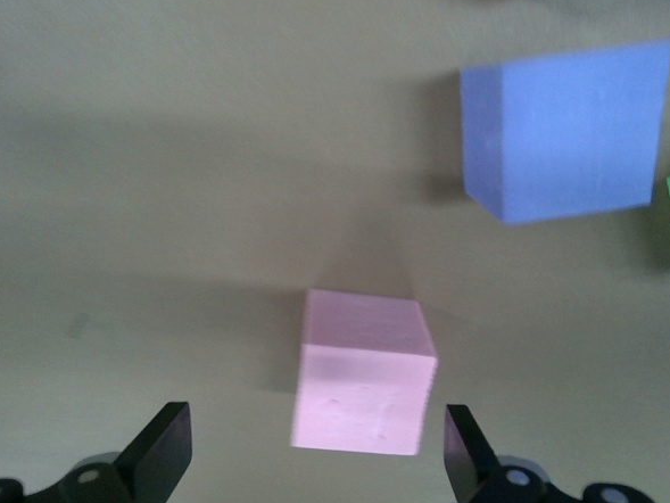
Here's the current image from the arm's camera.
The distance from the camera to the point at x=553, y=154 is 16.1 centimetres.
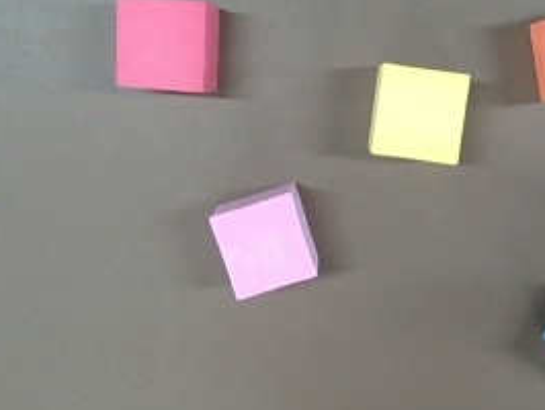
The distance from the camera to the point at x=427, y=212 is 60.9 centimetres.
